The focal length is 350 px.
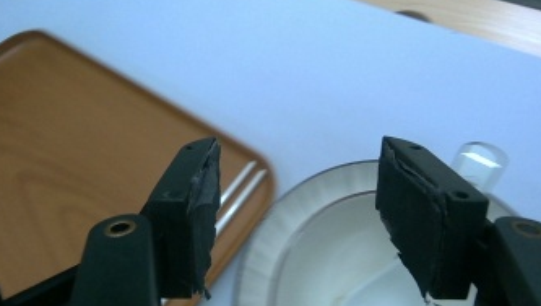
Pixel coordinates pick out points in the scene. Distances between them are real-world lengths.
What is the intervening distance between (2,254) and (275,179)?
21.0 centimetres

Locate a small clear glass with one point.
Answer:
[480, 163]

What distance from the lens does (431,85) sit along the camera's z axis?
1.021 feet

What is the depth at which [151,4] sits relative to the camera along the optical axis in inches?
16.77

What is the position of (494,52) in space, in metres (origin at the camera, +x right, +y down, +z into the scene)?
(0.209, -0.093, 0.325)

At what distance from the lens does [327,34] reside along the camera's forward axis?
36.2 centimetres

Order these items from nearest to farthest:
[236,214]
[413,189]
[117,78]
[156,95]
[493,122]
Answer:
[413,189], [236,214], [493,122], [156,95], [117,78]

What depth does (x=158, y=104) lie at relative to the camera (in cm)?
32.6

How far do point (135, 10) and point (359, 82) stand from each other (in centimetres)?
28.6

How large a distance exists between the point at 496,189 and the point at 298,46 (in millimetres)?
217

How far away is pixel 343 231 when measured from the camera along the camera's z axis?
19.3 centimetres

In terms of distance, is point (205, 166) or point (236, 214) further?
point (236, 214)

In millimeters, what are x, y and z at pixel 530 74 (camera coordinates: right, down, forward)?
(228, -69, 307)

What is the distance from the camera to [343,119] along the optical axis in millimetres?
301

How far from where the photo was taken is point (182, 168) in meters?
0.08

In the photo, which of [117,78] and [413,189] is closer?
[413,189]

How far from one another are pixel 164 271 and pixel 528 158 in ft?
0.94

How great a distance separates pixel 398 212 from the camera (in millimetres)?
88
